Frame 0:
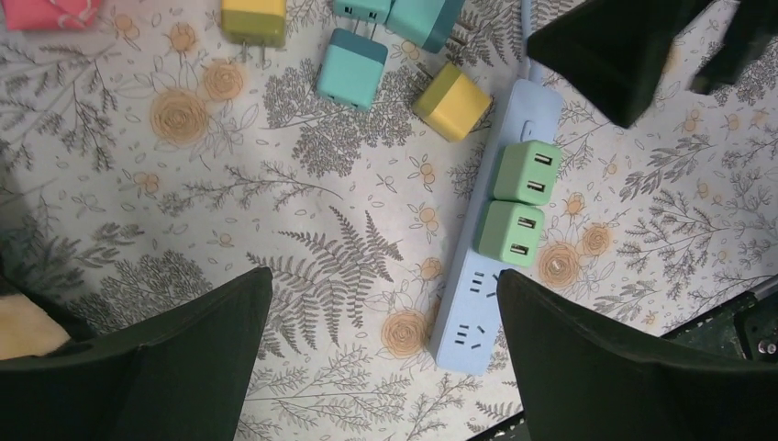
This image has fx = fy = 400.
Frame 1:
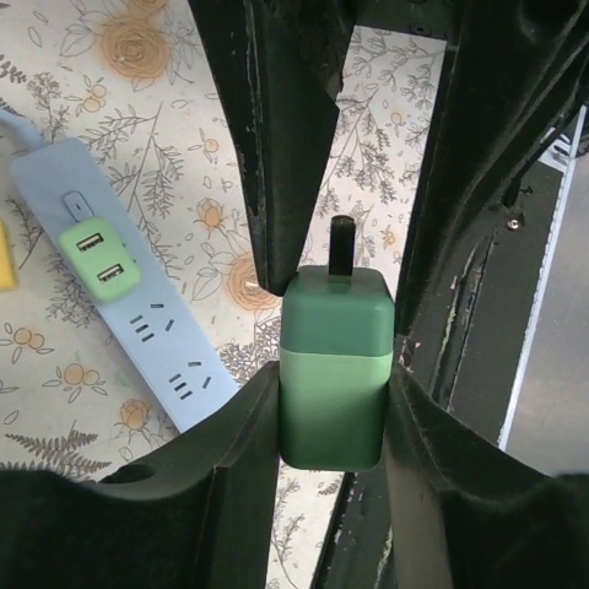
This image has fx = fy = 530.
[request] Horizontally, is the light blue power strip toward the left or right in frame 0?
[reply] right
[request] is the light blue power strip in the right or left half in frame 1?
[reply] left
